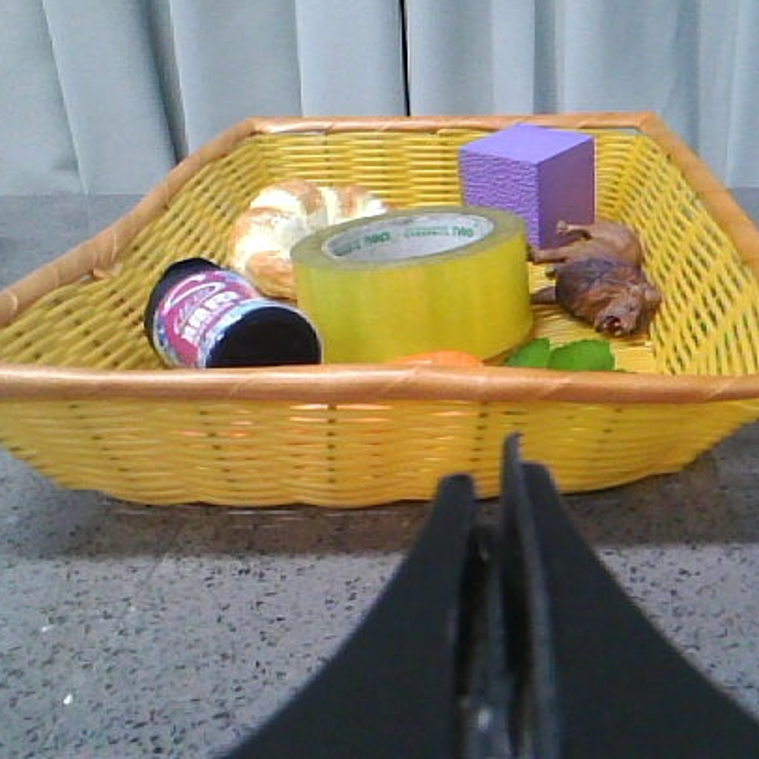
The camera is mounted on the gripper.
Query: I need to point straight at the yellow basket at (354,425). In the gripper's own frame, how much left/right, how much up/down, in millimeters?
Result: Move 41 mm to the left and 64 mm down.
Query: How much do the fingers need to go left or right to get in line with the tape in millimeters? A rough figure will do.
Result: Should be 33 mm to the left.
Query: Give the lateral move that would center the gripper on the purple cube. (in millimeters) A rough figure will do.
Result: It's 22 mm to the right.
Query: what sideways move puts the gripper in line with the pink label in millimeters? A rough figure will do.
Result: 101 mm to the left, approximately.
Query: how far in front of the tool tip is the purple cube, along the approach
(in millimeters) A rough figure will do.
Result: I'd say 412 mm.
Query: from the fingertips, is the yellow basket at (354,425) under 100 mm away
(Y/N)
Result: N
